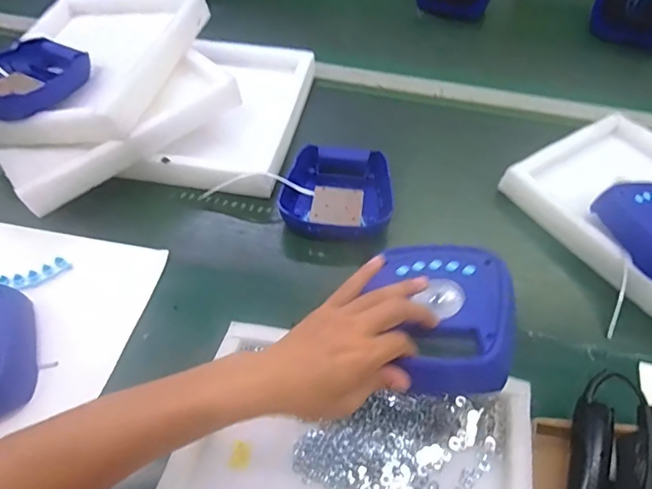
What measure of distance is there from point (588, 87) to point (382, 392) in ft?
3.699

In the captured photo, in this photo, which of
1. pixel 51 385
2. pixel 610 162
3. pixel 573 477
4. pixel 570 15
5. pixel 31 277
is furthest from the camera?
pixel 570 15

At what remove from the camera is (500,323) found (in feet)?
1.509

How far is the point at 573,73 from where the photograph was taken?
129.1 centimetres

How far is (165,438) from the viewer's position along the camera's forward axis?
373 mm

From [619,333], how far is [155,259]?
627mm

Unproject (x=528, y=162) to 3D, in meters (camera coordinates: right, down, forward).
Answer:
(0.323, -0.127, 0.774)

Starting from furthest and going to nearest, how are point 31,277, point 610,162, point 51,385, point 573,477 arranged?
1. point 610,162
2. point 31,277
3. point 51,385
4. point 573,477

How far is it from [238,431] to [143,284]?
0.261 m

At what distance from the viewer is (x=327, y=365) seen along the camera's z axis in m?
0.395

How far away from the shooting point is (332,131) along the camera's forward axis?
2.840ft

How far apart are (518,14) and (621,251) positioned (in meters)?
0.912

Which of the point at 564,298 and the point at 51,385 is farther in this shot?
the point at 564,298

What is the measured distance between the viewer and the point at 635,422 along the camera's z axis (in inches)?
19.60

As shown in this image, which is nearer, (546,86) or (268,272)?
(268,272)

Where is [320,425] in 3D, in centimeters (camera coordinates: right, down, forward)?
(-0.6, 19.8, 51.0)

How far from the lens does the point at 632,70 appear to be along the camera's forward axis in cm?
121.9

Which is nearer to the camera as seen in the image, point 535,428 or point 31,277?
point 535,428

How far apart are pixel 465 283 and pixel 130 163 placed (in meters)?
0.534

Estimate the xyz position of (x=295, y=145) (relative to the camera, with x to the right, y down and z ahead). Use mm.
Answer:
(-50, -164, 852)

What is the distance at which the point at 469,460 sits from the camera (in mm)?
488

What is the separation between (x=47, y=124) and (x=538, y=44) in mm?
1176

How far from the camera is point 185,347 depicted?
0.617m
